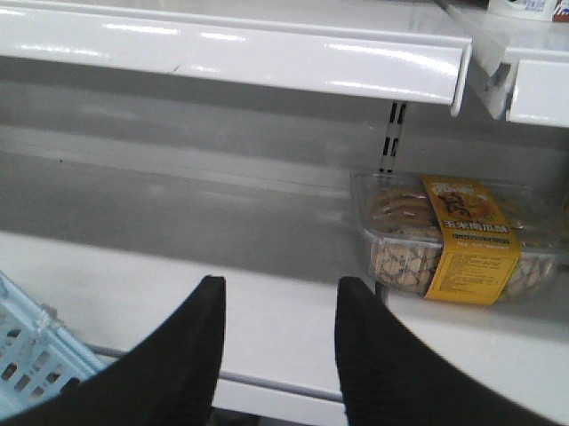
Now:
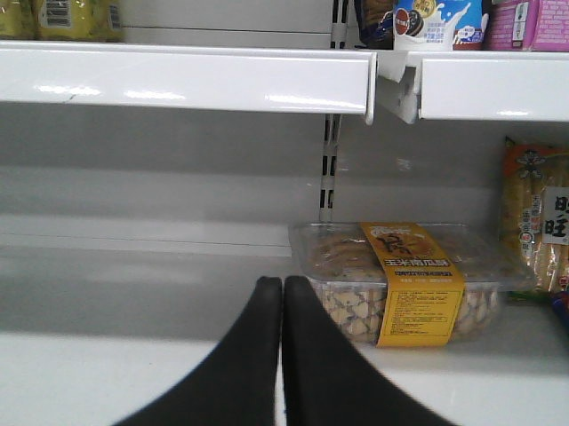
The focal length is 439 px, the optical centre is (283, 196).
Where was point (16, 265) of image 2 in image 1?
[99, 184]
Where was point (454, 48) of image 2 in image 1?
[554, 19]
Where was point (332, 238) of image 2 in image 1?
[392, 191]
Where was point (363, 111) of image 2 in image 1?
[449, 102]
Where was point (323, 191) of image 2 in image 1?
[387, 138]
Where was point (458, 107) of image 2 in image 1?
[549, 113]
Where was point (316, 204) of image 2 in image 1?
[378, 151]
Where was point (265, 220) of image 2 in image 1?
[326, 163]
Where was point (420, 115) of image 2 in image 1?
[508, 117]
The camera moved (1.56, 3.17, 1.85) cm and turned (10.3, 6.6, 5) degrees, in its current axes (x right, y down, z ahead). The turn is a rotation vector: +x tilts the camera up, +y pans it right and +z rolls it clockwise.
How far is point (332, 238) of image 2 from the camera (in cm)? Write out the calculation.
Match in image 1: (392, 191)
Lens distortion: small
With the camera's turn undone = (392, 191) rotated by (-10.3, -6.6, -5) degrees = (343, 263)
Disparity in y = 263 - 238 = 25 px
Pixels from centre = 263 - 196 = 67 px
Depth = (focal length · move down - pixels from centre · move ahead) / disparity = (439 · 3.17 - 67 · 1.85) / 25 = (1391.63 - 123.95) / 25 = 1267.68 / 25 = 50.7 cm
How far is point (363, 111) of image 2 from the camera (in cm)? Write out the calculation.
Match in image 1: (449, 102)
Lens distortion: small
With the camera's turn undone = (449, 102) rotated by (-10.3, -6.6, -5) degrees = (385, 173)
Disparity in y = 173 - 111 = 62 px
Pixels from centre = 173 - 196 = -23 px
Depth = (focal length · move down - pixels from centre · move ahead) / disparity = (439 · 3.17 - (-23) · 1.85) / 62 = (1391.63 - (-42.55)) / 62 = 1434.18 / 62 = 23.1 cm
